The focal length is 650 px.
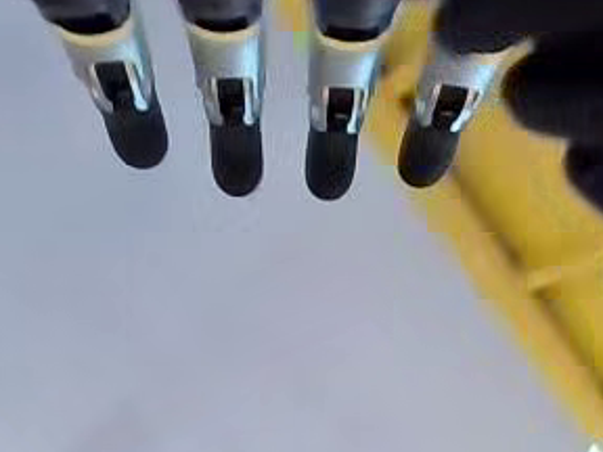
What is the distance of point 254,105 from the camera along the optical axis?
16.0cm

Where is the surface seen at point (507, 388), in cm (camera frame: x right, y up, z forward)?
(30.2, -23.6, 94.5)

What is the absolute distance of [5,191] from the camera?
651 millimetres

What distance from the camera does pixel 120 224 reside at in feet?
2.315

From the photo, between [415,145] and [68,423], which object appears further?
[68,423]

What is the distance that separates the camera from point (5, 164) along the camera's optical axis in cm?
66.1

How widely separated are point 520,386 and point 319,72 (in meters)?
0.913

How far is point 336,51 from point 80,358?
0.558 metres

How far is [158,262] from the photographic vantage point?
0.713m

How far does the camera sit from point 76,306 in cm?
64.5

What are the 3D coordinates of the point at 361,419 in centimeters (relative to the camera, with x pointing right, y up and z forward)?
(7.5, -23.8, 78.6)

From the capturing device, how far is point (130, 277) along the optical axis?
2.261 ft

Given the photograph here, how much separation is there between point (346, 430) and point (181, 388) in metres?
0.221

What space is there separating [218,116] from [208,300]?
0.588 m

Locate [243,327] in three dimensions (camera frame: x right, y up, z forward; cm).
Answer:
(-6.6, -11.5, 74.2)

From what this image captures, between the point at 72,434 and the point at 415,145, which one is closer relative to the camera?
the point at 415,145

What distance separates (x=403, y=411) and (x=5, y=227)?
1.697ft

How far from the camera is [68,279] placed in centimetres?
65.2

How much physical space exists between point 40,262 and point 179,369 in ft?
0.571

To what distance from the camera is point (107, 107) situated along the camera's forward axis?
0.615 ft
